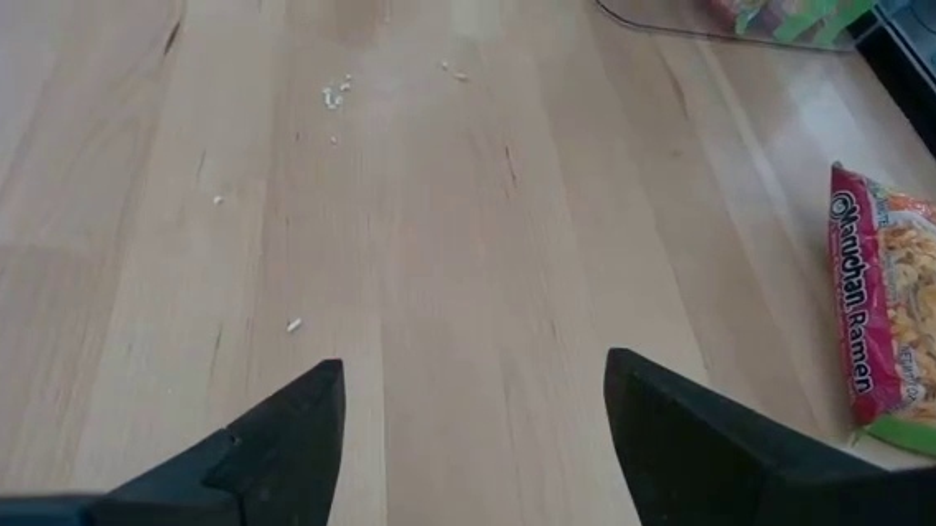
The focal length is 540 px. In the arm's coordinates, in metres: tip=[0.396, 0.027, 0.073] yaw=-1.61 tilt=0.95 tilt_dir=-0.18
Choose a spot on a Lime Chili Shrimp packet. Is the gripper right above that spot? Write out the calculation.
Lime Chili Shrimp packet: pixel (887, 225)
Spot straight below the gripper: (400, 483)
Offset right in the picture ≈ 0.220 m
Offset up in the picture ≈ 0.119 m
Picture right, in the arm's axes = (cos(yaw), sin(yaw)) = (cos(-1.61), sin(-1.61)) = (-0.039, -0.999)
Picture up, in the arm's axes = (-sin(yaw), cos(yaw)) = (0.999, -0.039)
Move = offset right × picture right + offset up × picture up = 0.220 × (-0.039, -0.999) + 0.119 × (0.999, -0.039) = (0.110, -0.224) m
New position = tip + move = (0.396, 0.027) + (0.110, -0.224) = (0.506, -0.197) m
Distance to move = √(0.110² + (-0.224)²) = 0.250 m
Lined up (within 0.02 m)? 0.250 ≥ 0.02, so no
